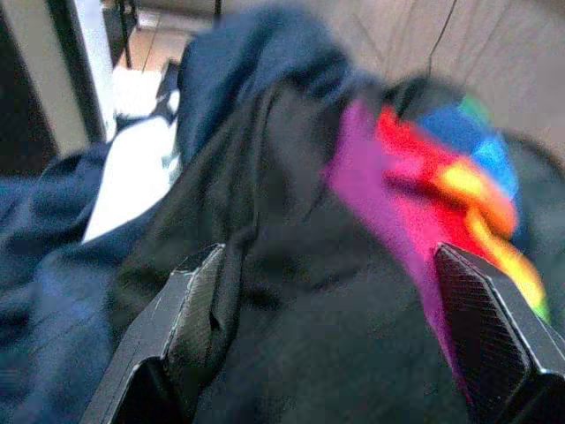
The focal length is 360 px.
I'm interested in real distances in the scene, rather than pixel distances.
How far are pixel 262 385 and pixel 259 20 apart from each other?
138 mm

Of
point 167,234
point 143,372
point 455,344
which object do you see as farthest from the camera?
point 167,234

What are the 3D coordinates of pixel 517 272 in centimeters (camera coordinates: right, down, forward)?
(7.9, 2.0, 12.2)

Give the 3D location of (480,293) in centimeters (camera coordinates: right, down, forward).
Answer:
(4.5, 1.9, 8.1)

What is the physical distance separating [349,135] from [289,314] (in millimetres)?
65

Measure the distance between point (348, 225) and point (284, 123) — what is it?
4.9 centimetres

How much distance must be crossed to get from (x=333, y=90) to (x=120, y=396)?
13.8 cm

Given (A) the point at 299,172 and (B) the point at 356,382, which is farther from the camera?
(A) the point at 299,172

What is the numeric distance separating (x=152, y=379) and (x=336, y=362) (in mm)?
40

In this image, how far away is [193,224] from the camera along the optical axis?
0.12 metres

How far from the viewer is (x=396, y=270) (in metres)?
0.10

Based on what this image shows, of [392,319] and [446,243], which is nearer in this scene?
[392,319]

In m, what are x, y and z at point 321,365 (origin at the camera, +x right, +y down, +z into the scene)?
(0.008, 0.035, 0.082)

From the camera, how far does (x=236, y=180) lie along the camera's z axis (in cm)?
12.8

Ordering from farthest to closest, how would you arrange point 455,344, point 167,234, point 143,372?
point 167,234, point 455,344, point 143,372

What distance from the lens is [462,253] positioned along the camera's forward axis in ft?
0.31

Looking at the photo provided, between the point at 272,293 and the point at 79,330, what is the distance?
0.06 metres

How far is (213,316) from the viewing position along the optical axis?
95mm

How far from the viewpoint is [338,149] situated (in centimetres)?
12.3

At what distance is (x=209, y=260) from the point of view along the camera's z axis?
0.10 meters

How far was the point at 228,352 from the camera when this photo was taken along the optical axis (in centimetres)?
9.4

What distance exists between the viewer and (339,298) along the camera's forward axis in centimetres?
9.0

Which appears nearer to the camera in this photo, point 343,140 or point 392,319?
point 392,319
